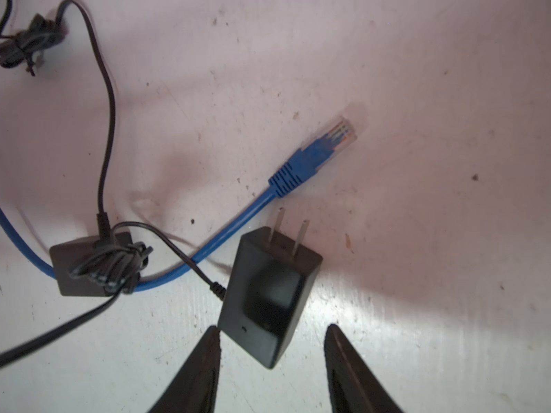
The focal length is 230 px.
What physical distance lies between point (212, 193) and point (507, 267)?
13.6 centimetres

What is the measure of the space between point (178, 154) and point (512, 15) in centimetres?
15.1

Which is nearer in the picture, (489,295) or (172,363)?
(489,295)

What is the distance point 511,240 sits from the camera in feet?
0.303

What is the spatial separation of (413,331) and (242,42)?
0.499 feet

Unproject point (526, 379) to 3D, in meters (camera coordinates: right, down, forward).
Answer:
(0.103, 0.066, 0.099)

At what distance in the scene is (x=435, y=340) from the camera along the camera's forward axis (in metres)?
0.108

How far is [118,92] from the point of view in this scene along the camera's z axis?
14.1 cm

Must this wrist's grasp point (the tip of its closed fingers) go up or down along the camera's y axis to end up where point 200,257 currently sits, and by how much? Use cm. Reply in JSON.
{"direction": "up", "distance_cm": 2.1}

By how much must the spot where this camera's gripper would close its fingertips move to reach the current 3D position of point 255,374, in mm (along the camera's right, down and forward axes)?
(-8, 48, 50)

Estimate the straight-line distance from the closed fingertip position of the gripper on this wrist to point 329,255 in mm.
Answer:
47

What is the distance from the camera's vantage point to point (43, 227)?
0.192 meters

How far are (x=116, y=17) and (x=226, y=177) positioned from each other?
112mm

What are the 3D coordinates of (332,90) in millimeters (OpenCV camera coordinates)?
(25, -48, 104)

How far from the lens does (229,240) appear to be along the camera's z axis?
0.439ft

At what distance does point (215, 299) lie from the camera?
145 mm

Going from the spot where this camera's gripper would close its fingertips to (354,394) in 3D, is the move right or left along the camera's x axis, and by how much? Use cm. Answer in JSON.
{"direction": "right", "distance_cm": 2.6}

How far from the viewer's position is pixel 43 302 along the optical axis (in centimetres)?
21.2

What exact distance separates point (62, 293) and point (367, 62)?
22.3 centimetres

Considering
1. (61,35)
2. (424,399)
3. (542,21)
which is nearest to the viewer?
(542,21)

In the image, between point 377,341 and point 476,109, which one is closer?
point 476,109

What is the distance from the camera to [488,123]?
0.291 ft

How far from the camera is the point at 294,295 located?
9.6 cm

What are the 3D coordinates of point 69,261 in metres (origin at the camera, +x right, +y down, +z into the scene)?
(-0.133, 0.033, 0.145)

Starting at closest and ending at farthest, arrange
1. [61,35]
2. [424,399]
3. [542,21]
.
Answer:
[542,21]
[424,399]
[61,35]

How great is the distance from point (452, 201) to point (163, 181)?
0.491ft

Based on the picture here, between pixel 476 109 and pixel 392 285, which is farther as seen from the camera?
pixel 392 285
